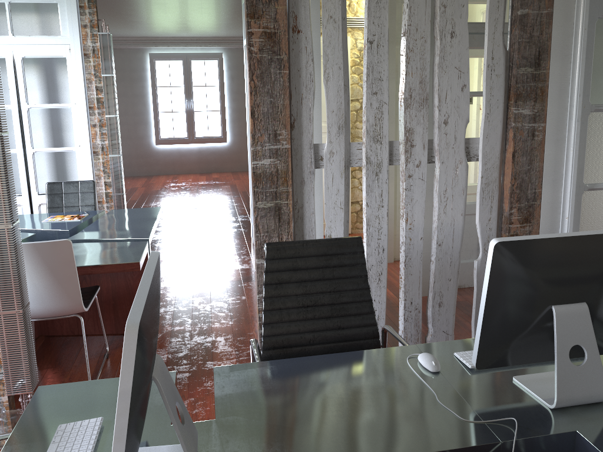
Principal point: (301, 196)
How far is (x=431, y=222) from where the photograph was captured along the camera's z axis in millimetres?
4157

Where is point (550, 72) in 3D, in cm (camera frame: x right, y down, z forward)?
(121, -61, 254)

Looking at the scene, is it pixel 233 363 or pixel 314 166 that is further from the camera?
pixel 233 363

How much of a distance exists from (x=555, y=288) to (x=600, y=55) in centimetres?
173

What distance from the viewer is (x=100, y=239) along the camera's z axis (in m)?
3.70

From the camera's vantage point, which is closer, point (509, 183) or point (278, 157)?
point (278, 157)

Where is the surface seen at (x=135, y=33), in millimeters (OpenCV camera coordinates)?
(-3369, -3315, 10596)

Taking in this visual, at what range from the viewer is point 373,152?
2.49 meters

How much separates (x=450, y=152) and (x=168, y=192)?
765 centimetres

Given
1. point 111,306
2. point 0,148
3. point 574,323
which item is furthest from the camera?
point 111,306

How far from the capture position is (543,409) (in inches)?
57.2

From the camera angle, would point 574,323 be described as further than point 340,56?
No

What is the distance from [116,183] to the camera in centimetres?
534

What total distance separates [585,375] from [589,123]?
5.48ft

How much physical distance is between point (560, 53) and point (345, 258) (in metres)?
1.47

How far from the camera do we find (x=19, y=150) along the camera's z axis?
5.14 m

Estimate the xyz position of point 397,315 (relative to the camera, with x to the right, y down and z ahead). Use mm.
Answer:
(714, 888, 3892)

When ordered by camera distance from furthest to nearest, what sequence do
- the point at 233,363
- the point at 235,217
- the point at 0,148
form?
the point at 235,217 > the point at 233,363 > the point at 0,148

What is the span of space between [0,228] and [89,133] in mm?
3182

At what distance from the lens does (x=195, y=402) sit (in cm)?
283

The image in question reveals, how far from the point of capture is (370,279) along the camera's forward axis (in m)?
2.60

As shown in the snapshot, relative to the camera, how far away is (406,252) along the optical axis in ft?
8.56

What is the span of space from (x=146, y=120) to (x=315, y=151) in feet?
32.4
